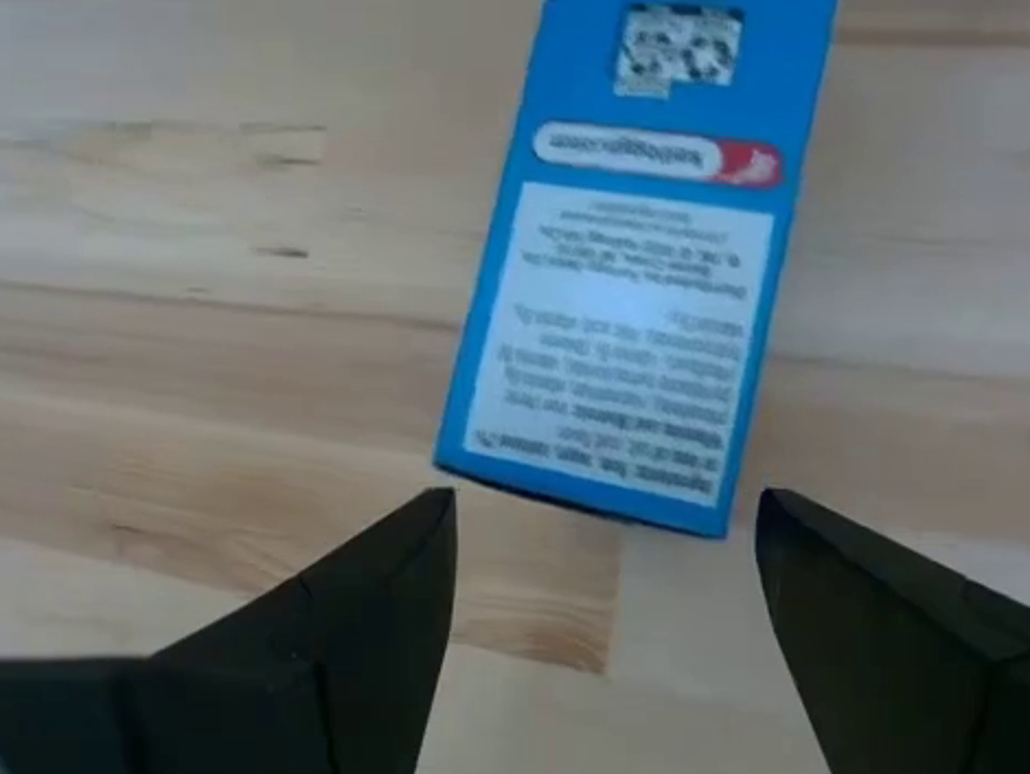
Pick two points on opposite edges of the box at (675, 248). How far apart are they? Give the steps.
Physical span: about 4.4 cm
Opposite edges: (493, 209), (780, 271)
Apparent span = sqrt((780 - 493)^2 + (271 - 209)^2) = 294 px
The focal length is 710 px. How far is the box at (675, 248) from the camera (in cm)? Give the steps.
Depth = focal length * physical span / apparent span = 710 * 4.4 / 294 = 10.6 cm
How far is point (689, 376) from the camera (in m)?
0.10
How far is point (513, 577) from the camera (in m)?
0.18
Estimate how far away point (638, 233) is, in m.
0.10
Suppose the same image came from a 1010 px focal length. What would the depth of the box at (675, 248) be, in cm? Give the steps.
Depth = focal length * physical span / apparent span = 1010 * 4.4 / 294 = 15.1 cm
